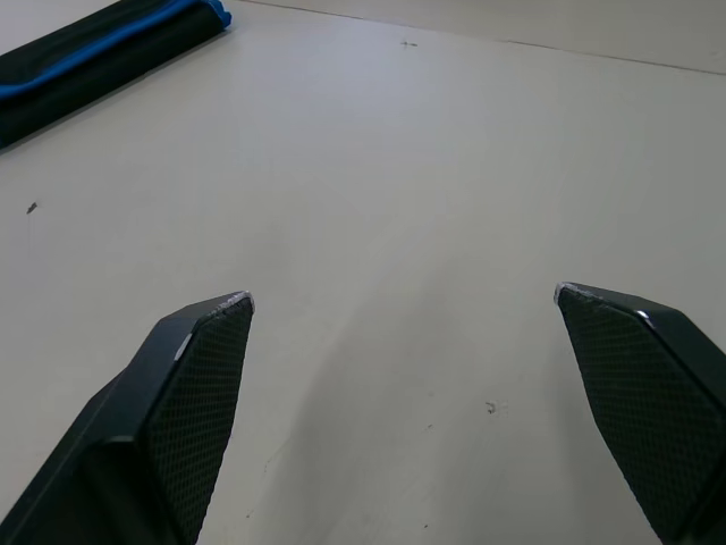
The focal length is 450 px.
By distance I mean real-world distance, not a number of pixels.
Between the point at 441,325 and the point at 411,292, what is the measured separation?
0.048ft

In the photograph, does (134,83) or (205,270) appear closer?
(205,270)

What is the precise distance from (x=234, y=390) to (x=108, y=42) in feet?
0.772

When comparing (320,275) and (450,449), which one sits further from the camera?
(320,275)

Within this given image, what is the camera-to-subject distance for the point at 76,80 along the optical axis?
230mm

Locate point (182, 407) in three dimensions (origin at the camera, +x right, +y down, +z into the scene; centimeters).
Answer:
(-2.6, 2.0, 6.4)

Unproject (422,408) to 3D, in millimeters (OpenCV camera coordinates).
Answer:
(15, 36, 114)

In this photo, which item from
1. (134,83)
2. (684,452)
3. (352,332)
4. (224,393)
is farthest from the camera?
(134,83)

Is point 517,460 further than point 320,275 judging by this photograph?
No

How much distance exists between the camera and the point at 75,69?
23.4 centimetres

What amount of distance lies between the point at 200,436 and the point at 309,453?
1.81 inches

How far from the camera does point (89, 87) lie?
9.13 inches

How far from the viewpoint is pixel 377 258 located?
14.4 centimetres

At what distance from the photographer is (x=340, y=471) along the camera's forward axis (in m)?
0.107

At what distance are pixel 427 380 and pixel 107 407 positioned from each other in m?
0.080

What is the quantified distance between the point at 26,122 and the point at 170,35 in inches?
3.46

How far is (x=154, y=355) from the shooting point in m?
0.065

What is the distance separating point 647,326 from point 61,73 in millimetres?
283

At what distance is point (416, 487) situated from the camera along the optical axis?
0.103m

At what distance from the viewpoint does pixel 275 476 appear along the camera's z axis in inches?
4.21

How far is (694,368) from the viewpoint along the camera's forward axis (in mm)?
61

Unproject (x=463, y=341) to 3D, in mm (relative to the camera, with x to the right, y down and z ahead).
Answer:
(28, 20, 123)

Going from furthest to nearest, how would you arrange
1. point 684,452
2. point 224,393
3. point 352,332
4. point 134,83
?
point 134,83, point 352,332, point 224,393, point 684,452
